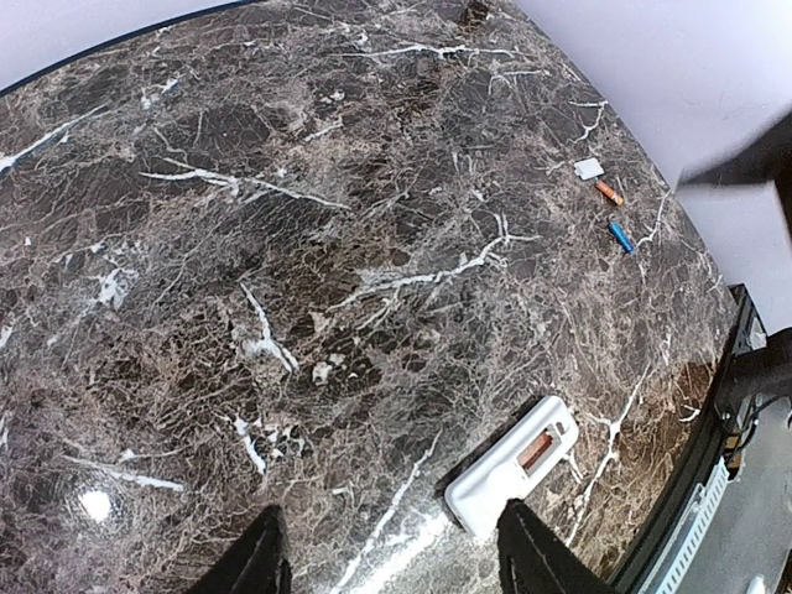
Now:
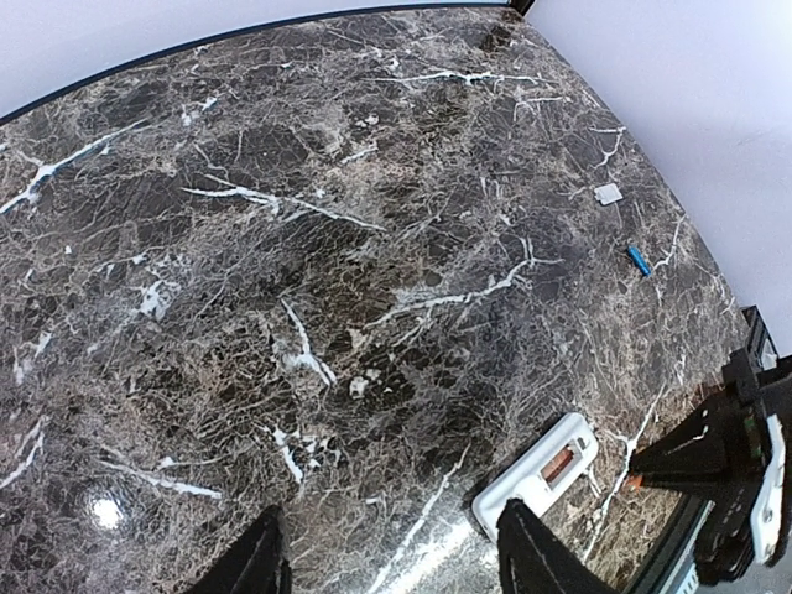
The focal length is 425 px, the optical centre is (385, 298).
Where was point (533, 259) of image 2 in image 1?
[509, 236]
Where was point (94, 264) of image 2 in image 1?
[53, 254]
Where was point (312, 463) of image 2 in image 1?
[275, 453]
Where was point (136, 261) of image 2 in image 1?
[94, 250]
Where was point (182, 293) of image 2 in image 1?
[140, 281]
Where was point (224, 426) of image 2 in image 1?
[184, 416]
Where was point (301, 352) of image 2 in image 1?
[261, 337]
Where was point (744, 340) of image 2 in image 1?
[732, 319]
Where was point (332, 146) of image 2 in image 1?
[295, 124]
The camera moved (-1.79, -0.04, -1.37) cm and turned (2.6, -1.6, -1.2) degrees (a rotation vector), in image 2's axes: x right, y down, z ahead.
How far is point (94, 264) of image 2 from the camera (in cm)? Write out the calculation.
Match in image 1: (53, 254)
Lens distortion: too large to triangulate
Depth ≈ 26.1 cm
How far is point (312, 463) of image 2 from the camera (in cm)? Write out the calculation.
Match in image 1: (275, 453)
Lens distortion: too large to triangulate
Depth ≈ 26.9 cm
